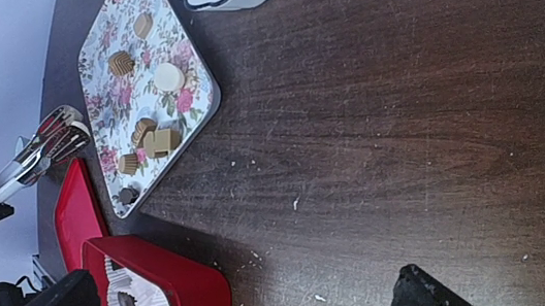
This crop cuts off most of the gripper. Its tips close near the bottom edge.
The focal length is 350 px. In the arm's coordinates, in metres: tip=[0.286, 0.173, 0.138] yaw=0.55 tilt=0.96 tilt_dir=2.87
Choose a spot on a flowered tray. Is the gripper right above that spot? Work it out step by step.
Flowered tray: pixel (118, 102)
Going straight down, the gripper lands at: (398, 232)
Error right in the image ≈ -0.331 m
Error up in the image ≈ 0.136 m
Image right, in the arm's axes = (cos(yaw), sin(yaw)) = (cos(0.55), sin(0.55)) = (0.853, 0.523)
Image up, in the arm's axes = (-sin(yaw), cos(yaw)) = (-0.523, 0.853)
Move = error right × image right + error up × image up = -0.331 × (0.853, 0.523) + 0.136 × (-0.523, 0.853) = (-0.353, -0.057) m
Target = tip + move = (0.286, 0.173) + (-0.353, -0.057) = (-0.067, 0.116) m
Length of the move = √((-0.353)² + (-0.057)²) = 0.358 m
Lined up (within 0.02 m)? 0.358 ≥ 0.02, so no
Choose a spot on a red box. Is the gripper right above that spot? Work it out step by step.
Red box: pixel (196, 289)
Going straight down, the gripper lands at: (398, 232)
Error right in the image ≈ -0.146 m
Error up in the image ≈ -0.050 m
Image right, in the arm's axes = (cos(yaw), sin(yaw)) = (cos(0.55), sin(0.55)) = (0.853, 0.523)
Image up, in the arm's axes = (-sin(yaw), cos(yaw)) = (-0.523, 0.853)
Move = error right × image right + error up × image up = -0.146 × (0.853, 0.523) + (-0.050) × (-0.523, 0.853) = (-0.098, -0.119) m
Target = tip + move = (0.286, 0.173) + (-0.098, -0.119) = (0.188, 0.054) m
Length of the move = √((-0.098)² + (-0.119)²) = 0.154 m
Lined up (within 0.02 m)? 0.154 ≥ 0.02, so no
